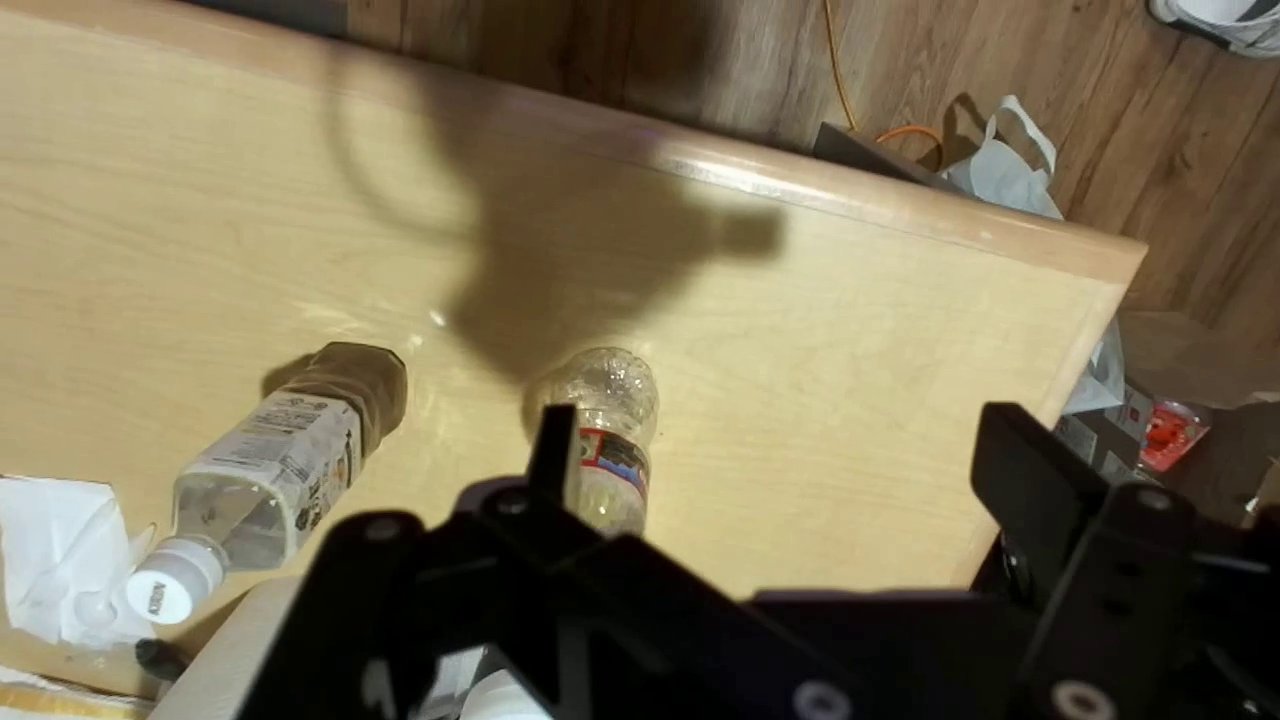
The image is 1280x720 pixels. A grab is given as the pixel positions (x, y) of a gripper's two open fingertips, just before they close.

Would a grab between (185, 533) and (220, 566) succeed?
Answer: No

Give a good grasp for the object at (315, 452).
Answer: [[158, 511], [253, 580]]

